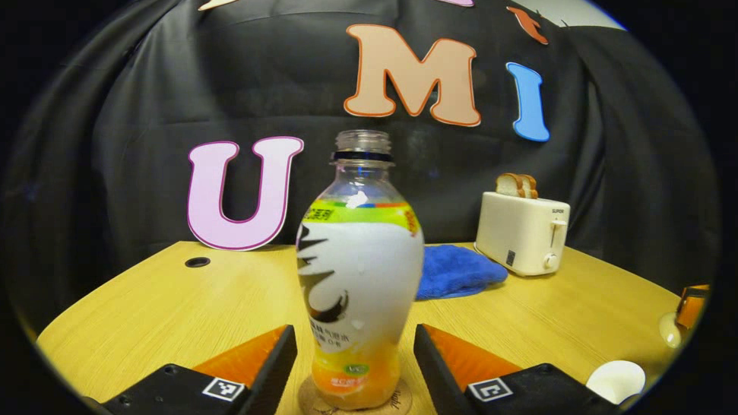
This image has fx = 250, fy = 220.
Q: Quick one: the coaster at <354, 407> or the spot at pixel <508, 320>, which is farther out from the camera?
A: the spot at pixel <508, 320>
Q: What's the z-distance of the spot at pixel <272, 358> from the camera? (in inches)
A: 3.5 in
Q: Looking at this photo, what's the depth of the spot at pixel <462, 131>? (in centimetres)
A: 50.1 cm
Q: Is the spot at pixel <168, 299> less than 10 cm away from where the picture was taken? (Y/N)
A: N
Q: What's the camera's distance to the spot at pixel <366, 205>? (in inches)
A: 3.5 in
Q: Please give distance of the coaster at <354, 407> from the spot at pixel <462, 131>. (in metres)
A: 0.567 m
